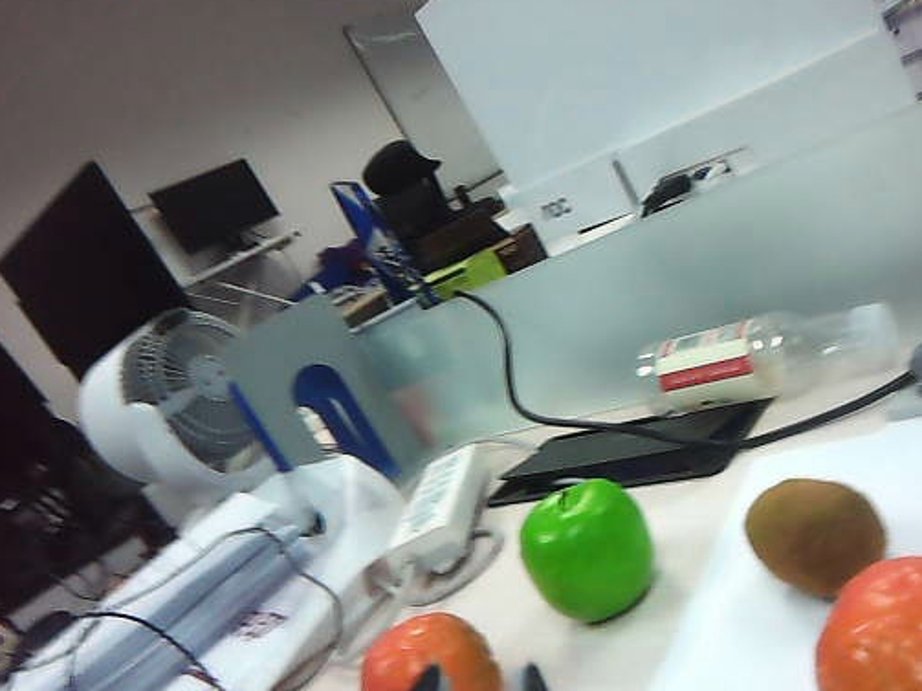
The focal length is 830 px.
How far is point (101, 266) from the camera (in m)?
1.555
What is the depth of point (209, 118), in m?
4.567
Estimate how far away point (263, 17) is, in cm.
493.5
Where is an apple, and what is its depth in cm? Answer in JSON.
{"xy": [587, 547], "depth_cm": 47.0}
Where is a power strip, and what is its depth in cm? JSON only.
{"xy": [431, 537], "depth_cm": 65.8}
